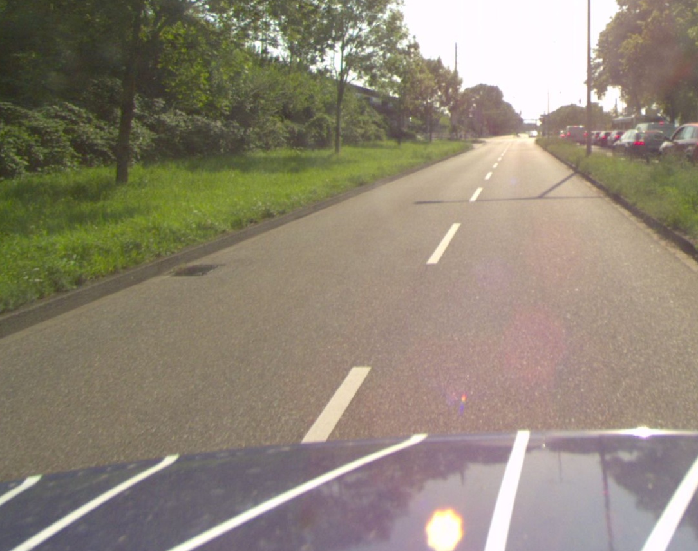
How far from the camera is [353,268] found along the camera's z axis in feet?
25.4

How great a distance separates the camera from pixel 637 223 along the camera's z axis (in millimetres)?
8733

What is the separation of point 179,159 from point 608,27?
4727 cm

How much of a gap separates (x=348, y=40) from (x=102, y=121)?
12.9 m

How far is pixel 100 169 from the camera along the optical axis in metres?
17.2

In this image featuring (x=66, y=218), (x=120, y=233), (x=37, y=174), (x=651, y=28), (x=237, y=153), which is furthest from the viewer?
(x=651, y=28)

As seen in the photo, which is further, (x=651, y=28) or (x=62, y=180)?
(x=651, y=28)

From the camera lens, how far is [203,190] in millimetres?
15397

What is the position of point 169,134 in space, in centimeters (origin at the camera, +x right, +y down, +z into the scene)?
(-575, -486, 2184)

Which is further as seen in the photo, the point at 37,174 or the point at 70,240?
the point at 37,174

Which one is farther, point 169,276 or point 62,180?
point 62,180

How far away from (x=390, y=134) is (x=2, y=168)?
36526 mm

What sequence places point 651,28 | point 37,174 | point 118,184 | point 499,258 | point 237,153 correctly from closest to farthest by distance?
point 499,258 → point 118,184 → point 37,174 → point 237,153 → point 651,28

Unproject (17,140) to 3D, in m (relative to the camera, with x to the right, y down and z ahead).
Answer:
(-6.93, -3.15, 15.19)

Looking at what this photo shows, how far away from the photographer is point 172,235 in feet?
29.6

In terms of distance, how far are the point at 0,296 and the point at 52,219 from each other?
5581 mm

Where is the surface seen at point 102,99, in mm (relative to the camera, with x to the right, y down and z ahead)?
(-6852, -5228, 19157)

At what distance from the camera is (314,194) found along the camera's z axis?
13297 millimetres

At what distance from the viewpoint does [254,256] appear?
903 cm

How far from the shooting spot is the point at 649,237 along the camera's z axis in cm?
792

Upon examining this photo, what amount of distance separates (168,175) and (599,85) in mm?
62984

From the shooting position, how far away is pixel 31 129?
15888 mm

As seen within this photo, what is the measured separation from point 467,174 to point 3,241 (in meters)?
15.0
